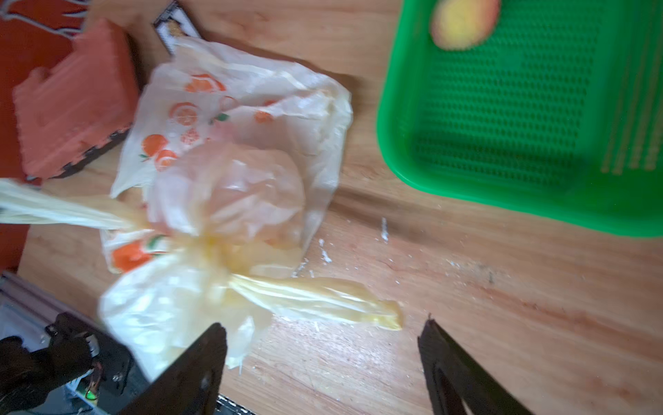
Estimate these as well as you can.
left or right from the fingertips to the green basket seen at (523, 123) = Right.
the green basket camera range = 283 millimetres.
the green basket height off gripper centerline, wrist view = 42 millimetres up.
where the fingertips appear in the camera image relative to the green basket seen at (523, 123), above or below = Below.
